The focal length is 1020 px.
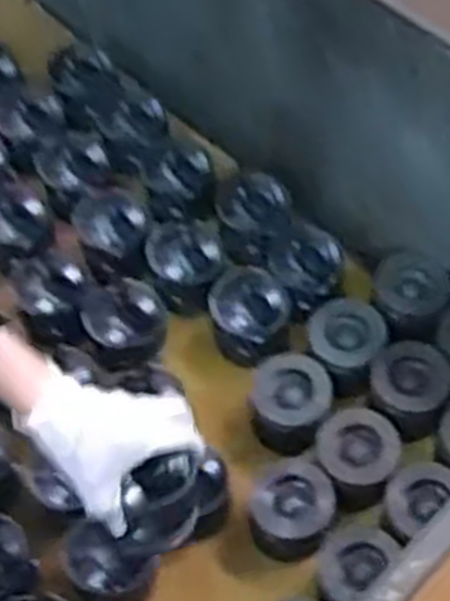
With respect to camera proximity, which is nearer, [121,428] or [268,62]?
[121,428]

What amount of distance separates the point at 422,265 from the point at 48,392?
1.866 ft

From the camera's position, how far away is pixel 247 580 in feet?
3.593

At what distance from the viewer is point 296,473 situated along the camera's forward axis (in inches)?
41.81

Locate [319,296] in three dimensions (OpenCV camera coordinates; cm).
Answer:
(10.9, -0.4, 117.8)

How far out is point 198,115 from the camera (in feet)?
4.846

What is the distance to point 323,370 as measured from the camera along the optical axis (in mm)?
1130

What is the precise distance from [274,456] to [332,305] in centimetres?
18.5

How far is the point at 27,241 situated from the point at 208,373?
27.9 cm

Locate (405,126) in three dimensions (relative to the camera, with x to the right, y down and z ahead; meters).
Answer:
(0.193, -0.184, 1.098)

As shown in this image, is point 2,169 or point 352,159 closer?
point 352,159

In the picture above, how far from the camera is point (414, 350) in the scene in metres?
1.132

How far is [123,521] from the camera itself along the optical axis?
84.2 cm

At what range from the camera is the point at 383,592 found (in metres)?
0.691

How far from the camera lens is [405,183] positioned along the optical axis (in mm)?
1157

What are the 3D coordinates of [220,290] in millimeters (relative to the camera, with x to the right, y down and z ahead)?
(-4, -10, 1194)

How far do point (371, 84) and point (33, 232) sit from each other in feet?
1.504

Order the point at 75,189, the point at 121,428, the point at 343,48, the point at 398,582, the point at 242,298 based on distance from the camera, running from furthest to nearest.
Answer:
the point at 75,189, the point at 242,298, the point at 343,48, the point at 121,428, the point at 398,582

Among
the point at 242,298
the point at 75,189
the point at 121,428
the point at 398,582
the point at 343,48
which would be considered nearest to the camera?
the point at 398,582

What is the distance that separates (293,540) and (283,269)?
0.326m

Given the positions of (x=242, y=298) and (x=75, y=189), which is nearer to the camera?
(x=242, y=298)

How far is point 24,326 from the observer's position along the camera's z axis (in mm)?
1214

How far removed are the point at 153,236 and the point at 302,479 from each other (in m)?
0.371
